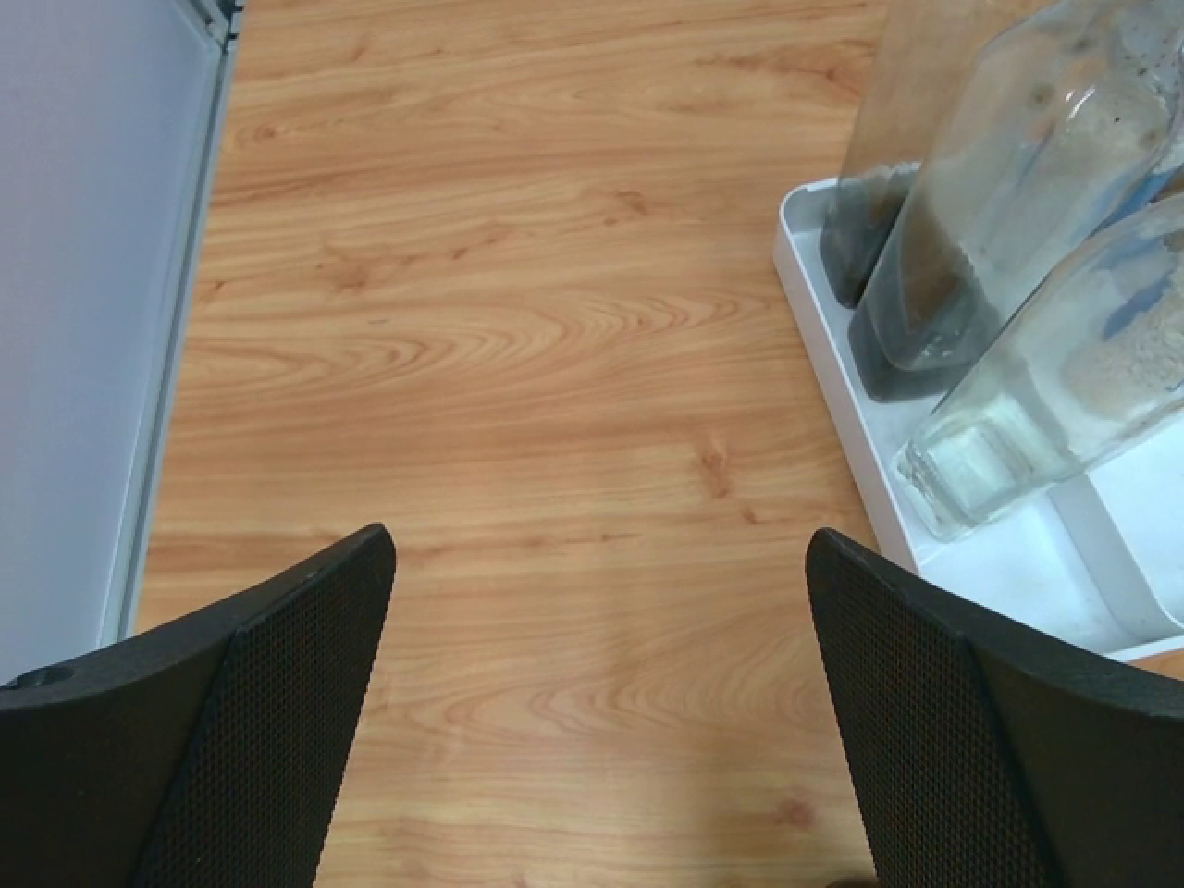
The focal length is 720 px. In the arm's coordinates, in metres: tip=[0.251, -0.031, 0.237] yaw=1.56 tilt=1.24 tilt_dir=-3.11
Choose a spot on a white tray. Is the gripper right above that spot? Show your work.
White tray: pixel (1083, 565)
Where the gripper would land: (655, 655)
Offset right in the image ≈ 0.211 m
Offset up in the image ≈ 0.040 m
Image right, in the arm's axes = (cos(yaw), sin(yaw)) = (cos(1.56), sin(1.56)) = (0.011, 1.000)
Image up, in the arm's axes = (-sin(yaw), cos(yaw)) = (-1.000, 0.011)
Move = offset right * image right + offset up * image up = 0.211 * (0.011, 1.000) + 0.040 * (-1.000, 0.011) = (-0.038, 0.211) m
Target = tip + move = (0.251, -0.031) + (-0.038, 0.211) = (0.213, 0.180) m
Distance to move = sqrt((-0.038)^2 + 0.211^2) = 0.214 m
Lined up (within 0.02 m)? 0.214 >= 0.02, so no
